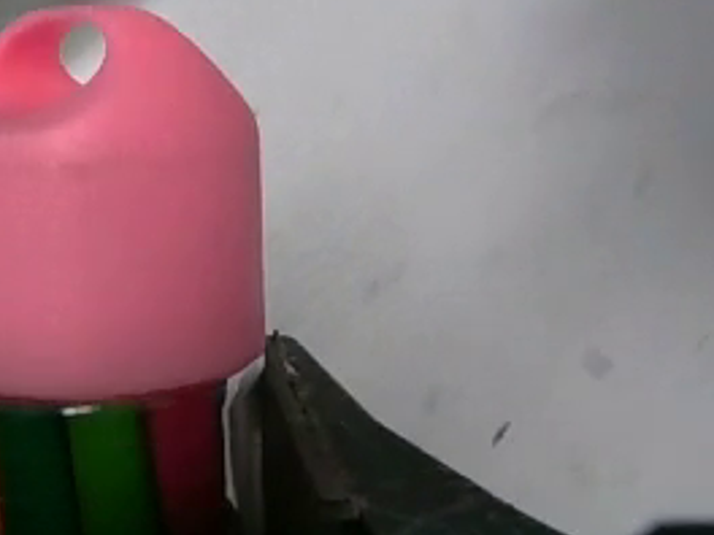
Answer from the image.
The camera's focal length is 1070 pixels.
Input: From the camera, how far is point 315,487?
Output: 10 cm
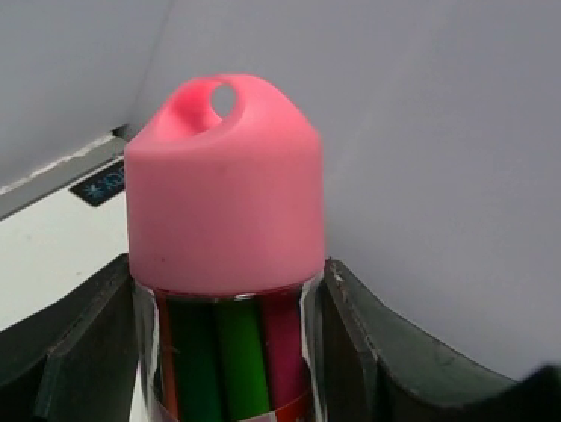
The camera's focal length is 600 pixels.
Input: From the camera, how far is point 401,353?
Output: 9 cm
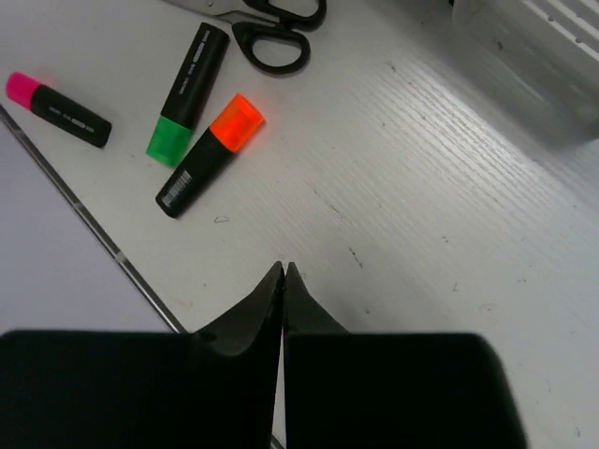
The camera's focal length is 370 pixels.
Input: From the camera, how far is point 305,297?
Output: 11 cm
